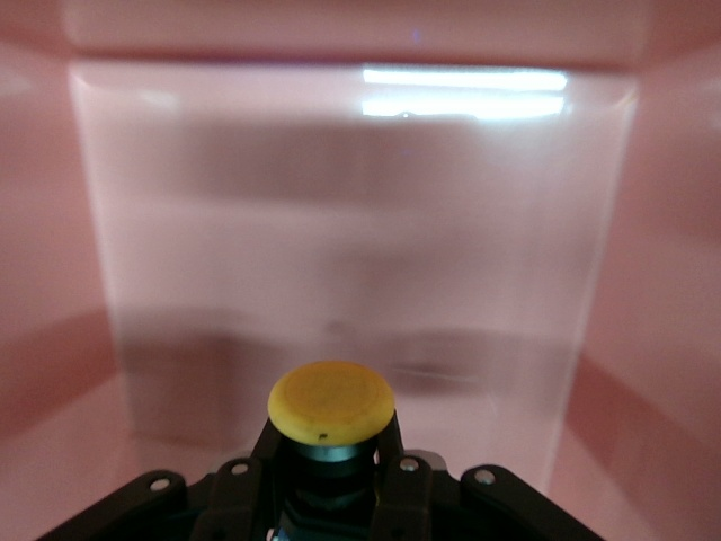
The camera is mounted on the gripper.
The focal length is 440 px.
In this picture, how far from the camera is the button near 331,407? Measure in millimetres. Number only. 133
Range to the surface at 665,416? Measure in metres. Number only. 0.148
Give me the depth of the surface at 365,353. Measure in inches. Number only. 8.2
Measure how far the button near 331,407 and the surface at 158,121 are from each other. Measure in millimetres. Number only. 139
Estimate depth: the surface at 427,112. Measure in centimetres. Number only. 16.9
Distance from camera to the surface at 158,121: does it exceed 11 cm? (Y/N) Y
